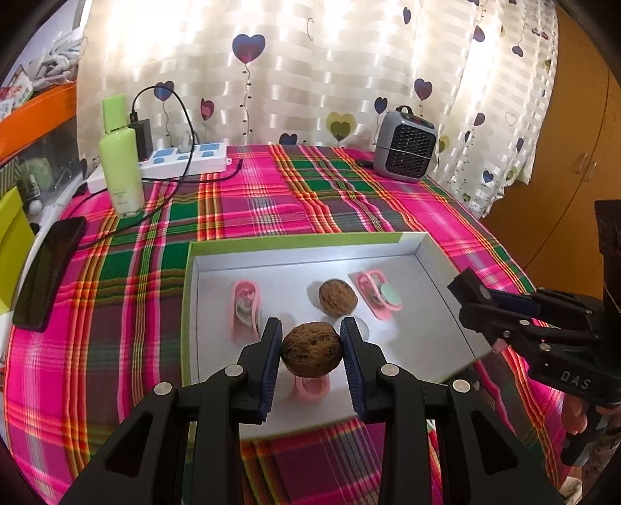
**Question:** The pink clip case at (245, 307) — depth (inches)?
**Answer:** approx. 6.6 inches

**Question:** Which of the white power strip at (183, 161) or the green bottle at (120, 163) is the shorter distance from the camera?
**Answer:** the green bottle

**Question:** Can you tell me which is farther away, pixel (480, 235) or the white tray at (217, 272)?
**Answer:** pixel (480, 235)

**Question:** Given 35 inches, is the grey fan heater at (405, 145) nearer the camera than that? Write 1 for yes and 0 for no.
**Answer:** 1

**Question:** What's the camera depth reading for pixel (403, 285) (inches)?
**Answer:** approx. 9.1 inches

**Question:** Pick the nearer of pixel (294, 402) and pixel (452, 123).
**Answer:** pixel (294, 402)

